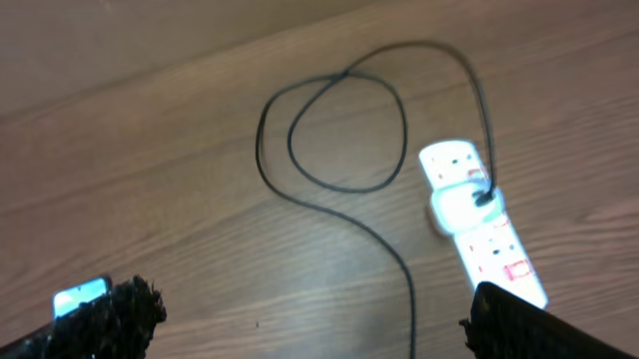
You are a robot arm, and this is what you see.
Say how far the plug block seen at (454, 208) is from point (187, 178). [m]
About 0.346 m
Say how far point (29, 210) is from the socket seen at (489, 253). [m]
About 0.619 m
Say how far point (253, 222) is from point (169, 120). [m]
About 0.210 m
Say how far point (297, 239) is from point (636, 230). [m]
About 0.386 m
How far is the plug block seen at (454, 208) from where the picture was taken? [m]
About 0.339 m
How far does the socket seen at (489, 253) lie from the point of view of this shot? [m]
About 0.347 m
